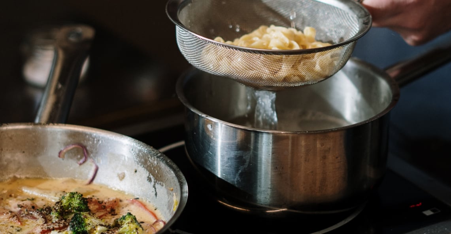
Does the saucepan handle at (64, 72) measure wider than 6.8 centimetres across? Return a boolean.
false
If I'm looking through this camera, how far away is the broccoli floret at (70, 205)? Roughly is fine. Say it as you would aloud.
seventy centimetres
From the camera, how far is the red onion slice at (82, 160)? Roughly is fine. Say it as you would aloud.
seventy-four centimetres
distance from the broccoli floret at (70, 205) to the red onion slice at (82, 160)? Roughly is fine. Say it as you would aloud.
six centimetres
